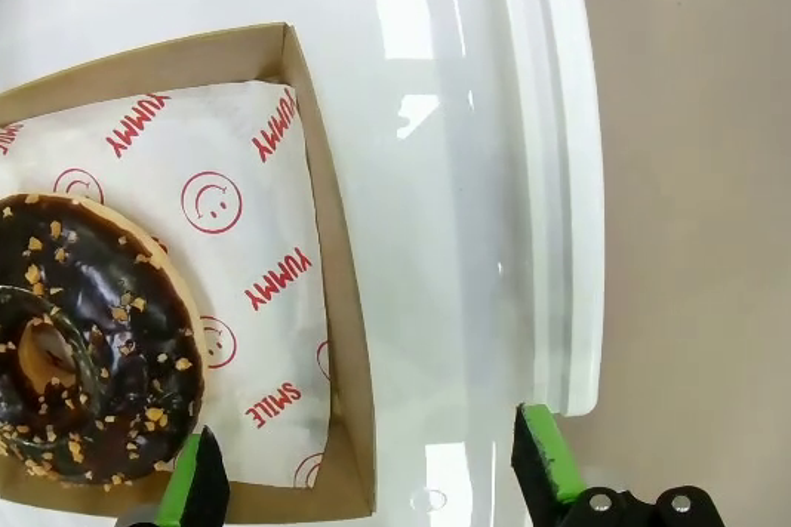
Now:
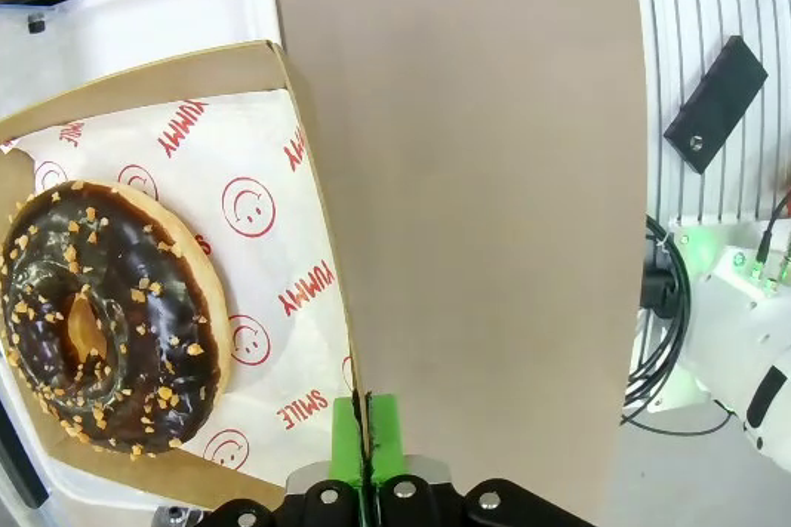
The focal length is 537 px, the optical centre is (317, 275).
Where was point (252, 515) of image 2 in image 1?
on the gripper
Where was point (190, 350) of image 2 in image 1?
moved
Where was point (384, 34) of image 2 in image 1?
[731, 24]
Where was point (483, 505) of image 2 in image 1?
on the gripper
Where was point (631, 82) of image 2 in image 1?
out of view
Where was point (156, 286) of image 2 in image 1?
moved
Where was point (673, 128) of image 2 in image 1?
out of view
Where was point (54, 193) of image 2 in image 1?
moved
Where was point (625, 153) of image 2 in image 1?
out of view
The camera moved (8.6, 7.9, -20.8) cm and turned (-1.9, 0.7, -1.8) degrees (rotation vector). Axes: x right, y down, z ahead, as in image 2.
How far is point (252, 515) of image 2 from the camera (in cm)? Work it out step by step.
Same point in image 1: it moves with the camera, so can't triangulate
Depth: about 9.9 cm
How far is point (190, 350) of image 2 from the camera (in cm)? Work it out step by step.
Same point in image 1: it moved, so can't triangulate
Depth: about 14.0 cm
